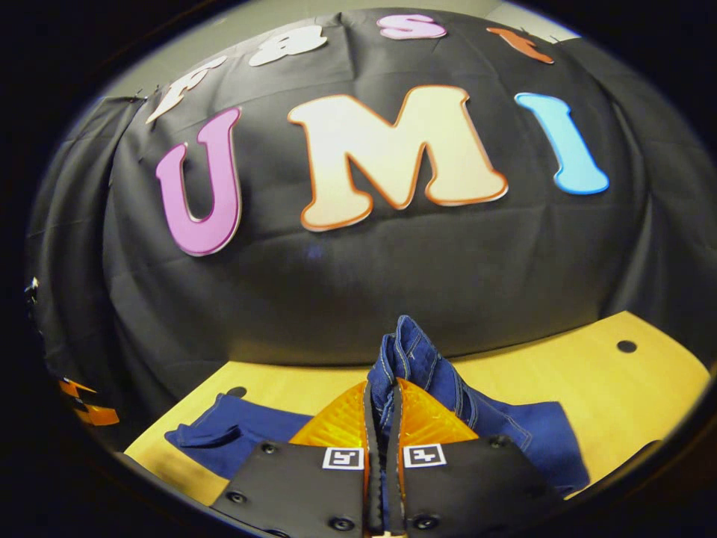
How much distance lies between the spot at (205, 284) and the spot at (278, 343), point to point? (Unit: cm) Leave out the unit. 26.1
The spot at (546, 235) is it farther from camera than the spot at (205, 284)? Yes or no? no
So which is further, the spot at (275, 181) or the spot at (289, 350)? spot at (289, 350)
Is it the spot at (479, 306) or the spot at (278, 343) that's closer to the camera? spot at (479, 306)
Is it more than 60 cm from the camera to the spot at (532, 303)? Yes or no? no
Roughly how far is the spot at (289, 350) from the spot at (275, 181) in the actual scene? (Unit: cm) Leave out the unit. 43.7
